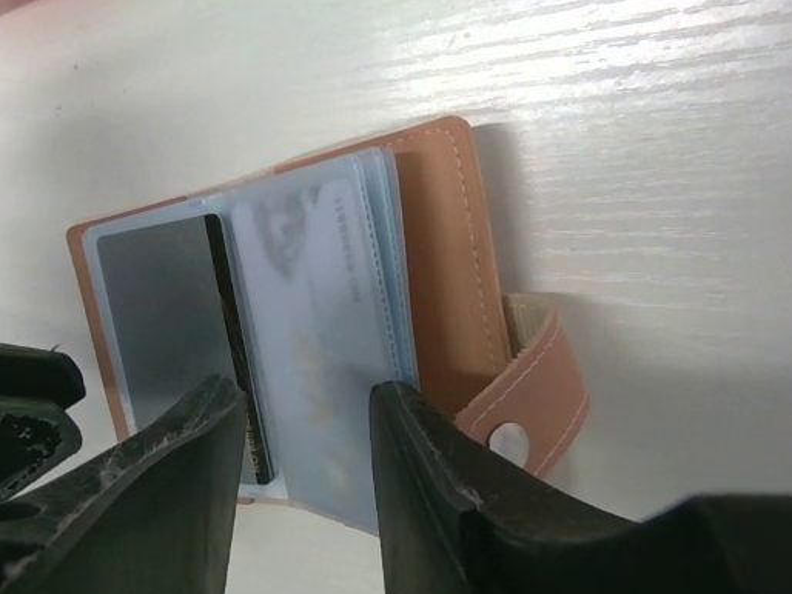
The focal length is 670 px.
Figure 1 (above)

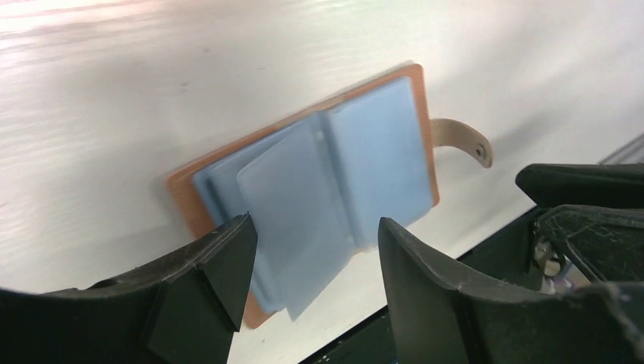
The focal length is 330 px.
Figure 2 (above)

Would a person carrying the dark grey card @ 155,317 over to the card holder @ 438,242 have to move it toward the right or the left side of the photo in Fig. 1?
Right.
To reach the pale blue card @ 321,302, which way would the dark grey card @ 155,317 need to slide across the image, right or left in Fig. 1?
Right.
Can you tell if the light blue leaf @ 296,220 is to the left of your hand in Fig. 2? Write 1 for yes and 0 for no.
1
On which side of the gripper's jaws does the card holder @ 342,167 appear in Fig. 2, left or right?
Right.
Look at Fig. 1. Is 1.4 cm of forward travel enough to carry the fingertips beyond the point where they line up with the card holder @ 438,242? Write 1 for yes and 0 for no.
0
